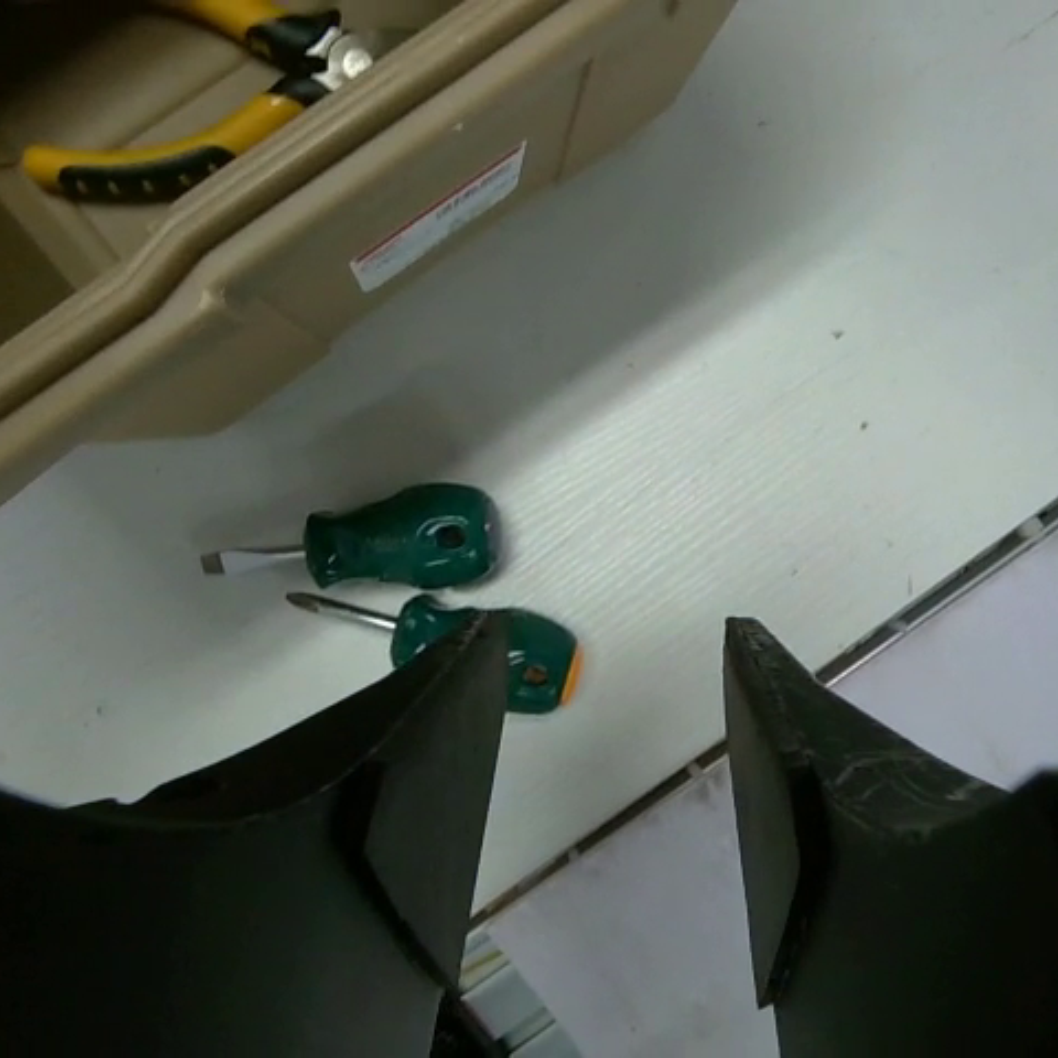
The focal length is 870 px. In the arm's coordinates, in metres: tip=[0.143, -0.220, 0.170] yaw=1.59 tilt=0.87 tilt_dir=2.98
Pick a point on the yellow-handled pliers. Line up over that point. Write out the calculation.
Yellow-handled pliers: pixel (318, 54)
Spot straight below the gripper: (537, 571)
Offset right in the image ≈ -0.070 m
Offset up in the image ≈ 0.163 m
Image right, in the arm's axes = (cos(yaw), sin(yaw)) = (cos(1.59), sin(1.59)) = (-0.019, 1.000)
Image up, in the arm's axes = (-sin(yaw), cos(yaw)) = (-1.000, -0.019)
Move = offset right × image right + offset up × image up = -0.070 × (-0.019, 1.000) + 0.163 × (-1.000, -0.019) = (-0.162, -0.073) m
Target = tip + move = (0.143, -0.220) + (-0.162, -0.073) = (-0.019, -0.293) m
Length of the move = √((-0.162)² + (-0.073)²) = 0.178 m
Lined up before the move (within 0.02 m)? 0.178 ≥ 0.02, so no
